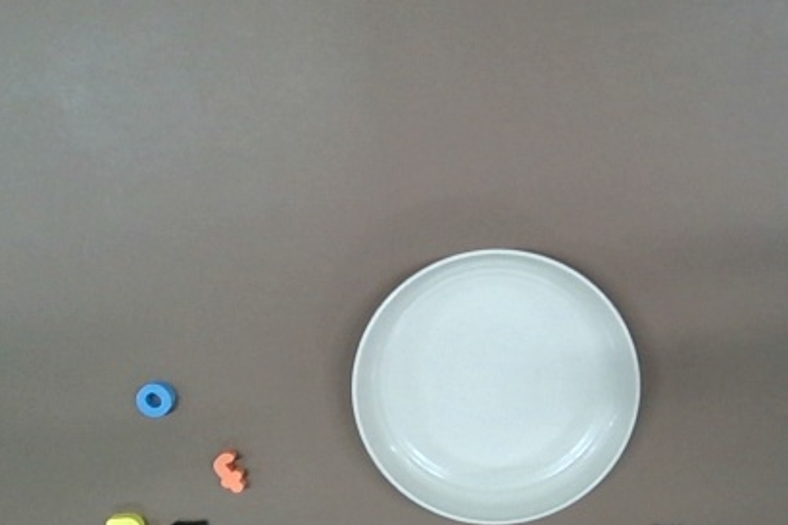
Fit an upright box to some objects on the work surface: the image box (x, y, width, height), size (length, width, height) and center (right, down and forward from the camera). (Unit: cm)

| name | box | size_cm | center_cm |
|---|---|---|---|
| white plate | [352, 250, 288, 275] | [19.3, 19.2, 1.7] | [7.2, 8.9, 52.0] |

